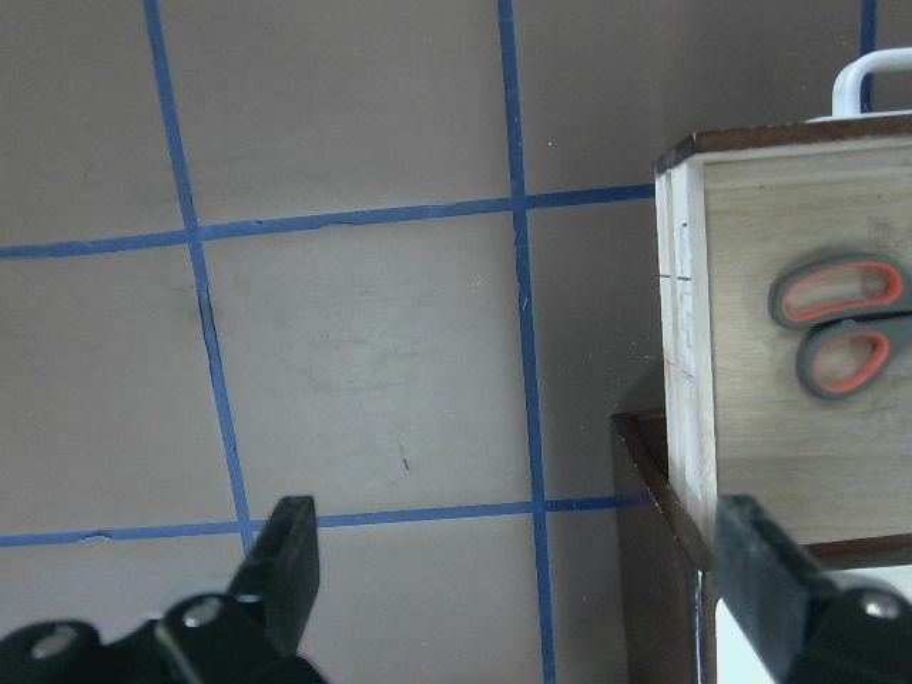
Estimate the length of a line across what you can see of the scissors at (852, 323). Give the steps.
Physical size ≈ 7.1 cm
Opposite edges: (824, 260), (877, 377)
Size in the image = sqrt((877 - 824)^2 + (377 - 260)^2) = 128 px
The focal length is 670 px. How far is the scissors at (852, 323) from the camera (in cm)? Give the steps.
Distance from the camera = focal length * physical size / size in the image = 670 * 7.1 / 128 = 37.2 cm
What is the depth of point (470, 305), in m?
0.49
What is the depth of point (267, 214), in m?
0.48
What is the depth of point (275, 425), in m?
0.52
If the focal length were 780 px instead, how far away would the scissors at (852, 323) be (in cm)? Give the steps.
Distance from the camera = focal length * physical size / size in the image = 780 * 7.1 / 128 = 43.3 cm
